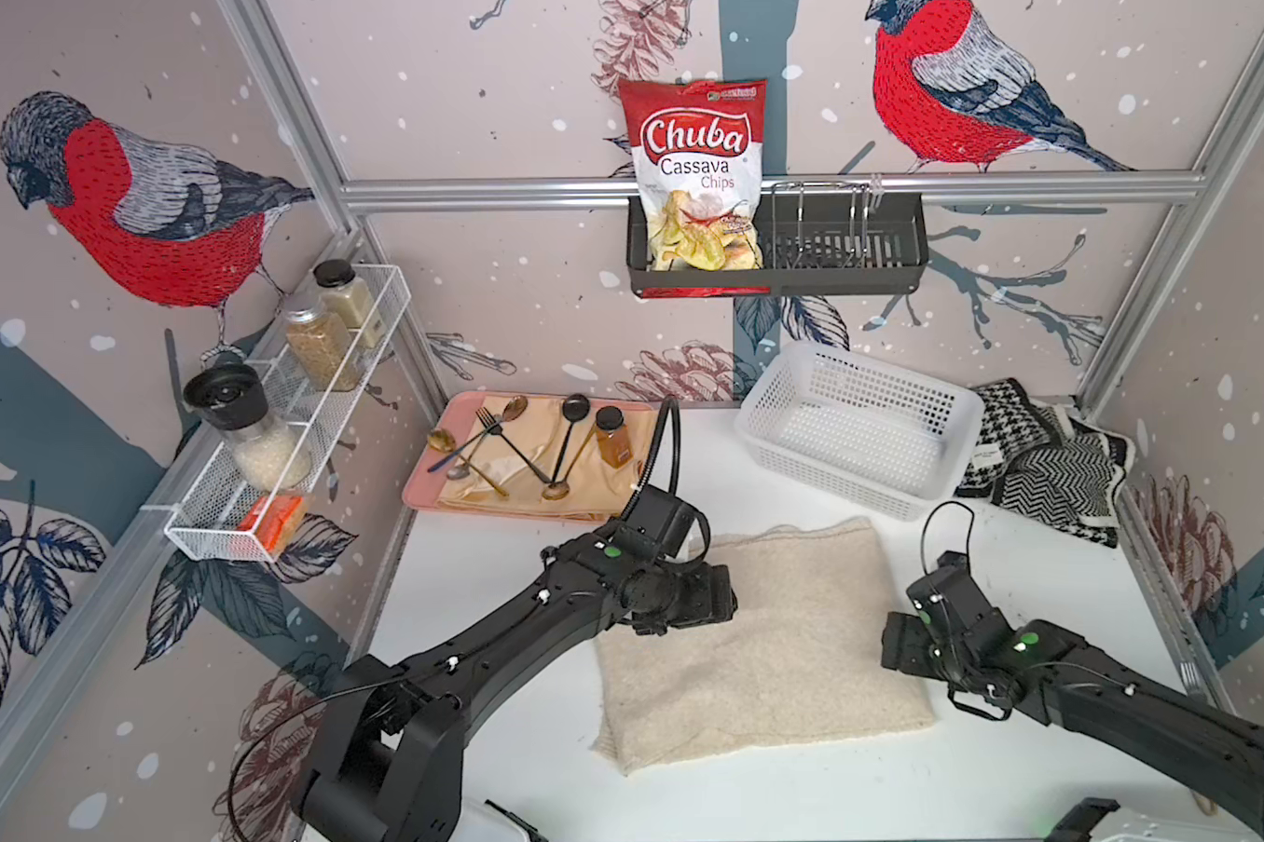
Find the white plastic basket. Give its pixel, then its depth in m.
(858, 434), 1.189 m
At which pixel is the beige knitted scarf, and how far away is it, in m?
(797, 657), 0.899 m
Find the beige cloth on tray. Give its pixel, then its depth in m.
(517, 454), 1.154 m
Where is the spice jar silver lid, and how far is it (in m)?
(322, 344), 0.763 m
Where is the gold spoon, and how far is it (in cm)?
(441, 440), 116.3 cm
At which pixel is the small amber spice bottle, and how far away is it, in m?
(614, 448), 1.104 m
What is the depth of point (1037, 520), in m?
1.034
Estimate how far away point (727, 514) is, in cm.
108.1
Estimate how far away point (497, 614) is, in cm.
53.4
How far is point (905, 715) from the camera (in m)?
0.850
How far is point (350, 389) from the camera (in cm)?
81.9
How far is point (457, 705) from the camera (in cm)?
44.9
